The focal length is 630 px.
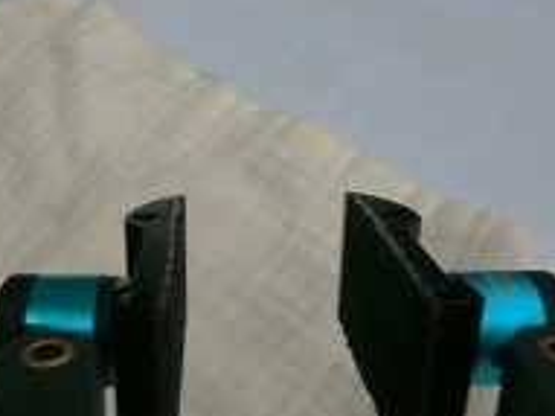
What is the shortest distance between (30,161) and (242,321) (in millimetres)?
106

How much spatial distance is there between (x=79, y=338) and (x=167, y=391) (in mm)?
13

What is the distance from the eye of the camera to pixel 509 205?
215mm

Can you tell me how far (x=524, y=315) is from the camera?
80 mm

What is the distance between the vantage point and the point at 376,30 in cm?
27.0

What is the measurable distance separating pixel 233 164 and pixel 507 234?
9.3 cm

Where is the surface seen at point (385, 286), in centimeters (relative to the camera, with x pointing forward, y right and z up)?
(8.9, 1.4, -1.1)

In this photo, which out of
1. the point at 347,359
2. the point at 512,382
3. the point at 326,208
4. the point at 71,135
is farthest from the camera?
the point at 71,135

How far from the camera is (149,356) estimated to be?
0.232 feet

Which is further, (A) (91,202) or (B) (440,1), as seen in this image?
(B) (440,1)

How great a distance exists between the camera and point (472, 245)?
20.6 centimetres

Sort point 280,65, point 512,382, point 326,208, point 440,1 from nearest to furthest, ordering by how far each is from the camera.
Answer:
point 512,382 < point 326,208 < point 280,65 < point 440,1

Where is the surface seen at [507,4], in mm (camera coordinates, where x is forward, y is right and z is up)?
(278, 94, 84)

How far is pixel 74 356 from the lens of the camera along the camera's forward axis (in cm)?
6.5

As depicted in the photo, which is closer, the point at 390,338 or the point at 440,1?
the point at 390,338

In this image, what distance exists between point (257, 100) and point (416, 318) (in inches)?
7.08

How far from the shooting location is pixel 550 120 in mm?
237

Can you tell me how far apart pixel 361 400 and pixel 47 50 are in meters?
0.198

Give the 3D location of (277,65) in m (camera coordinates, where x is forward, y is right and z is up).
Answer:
(0.259, -0.001, 0.057)

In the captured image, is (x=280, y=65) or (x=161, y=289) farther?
(x=280, y=65)

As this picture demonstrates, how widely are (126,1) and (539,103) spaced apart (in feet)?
0.591

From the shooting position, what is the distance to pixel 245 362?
0.598ft

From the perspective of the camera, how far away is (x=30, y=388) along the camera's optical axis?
0.196 ft
